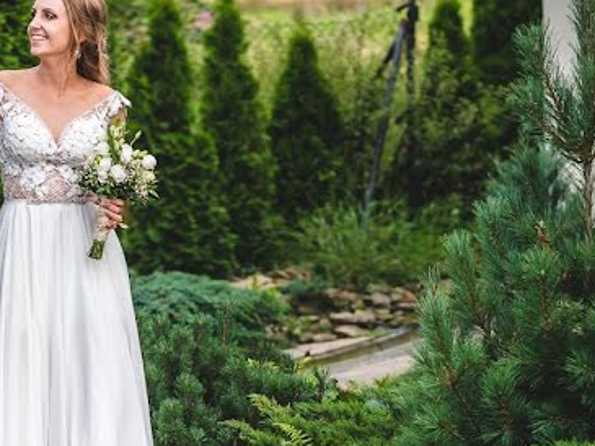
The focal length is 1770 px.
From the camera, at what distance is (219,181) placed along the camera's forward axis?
14957 mm

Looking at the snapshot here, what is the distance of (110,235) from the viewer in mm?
6512

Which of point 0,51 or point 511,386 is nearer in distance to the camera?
point 511,386

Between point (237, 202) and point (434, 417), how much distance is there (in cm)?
916

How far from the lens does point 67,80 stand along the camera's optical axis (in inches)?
260

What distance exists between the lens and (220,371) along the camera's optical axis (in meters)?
8.86

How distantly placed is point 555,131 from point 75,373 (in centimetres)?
195

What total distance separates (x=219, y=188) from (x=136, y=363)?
8.49 meters

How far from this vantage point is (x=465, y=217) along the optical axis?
15451mm

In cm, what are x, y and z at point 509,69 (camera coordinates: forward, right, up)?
(1634, 193, 140)

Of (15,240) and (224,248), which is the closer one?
(15,240)

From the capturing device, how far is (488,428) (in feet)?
20.1

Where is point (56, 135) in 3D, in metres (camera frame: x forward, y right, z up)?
(6.49, -0.89, 0.32)

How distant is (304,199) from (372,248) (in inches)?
77.7

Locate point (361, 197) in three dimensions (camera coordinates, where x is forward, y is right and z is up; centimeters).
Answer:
(1636, 58, 23)

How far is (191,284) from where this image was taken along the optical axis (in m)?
12.7

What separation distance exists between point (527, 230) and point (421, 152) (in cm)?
960

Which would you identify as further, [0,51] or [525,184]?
[0,51]

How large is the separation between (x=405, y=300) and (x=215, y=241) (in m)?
1.77

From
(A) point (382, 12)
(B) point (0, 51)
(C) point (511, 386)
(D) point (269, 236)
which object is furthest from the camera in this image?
(A) point (382, 12)

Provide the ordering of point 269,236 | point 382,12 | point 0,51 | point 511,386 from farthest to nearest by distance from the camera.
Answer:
point 382,12
point 269,236
point 0,51
point 511,386

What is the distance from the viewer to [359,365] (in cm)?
1161

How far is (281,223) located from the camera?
15.5 meters
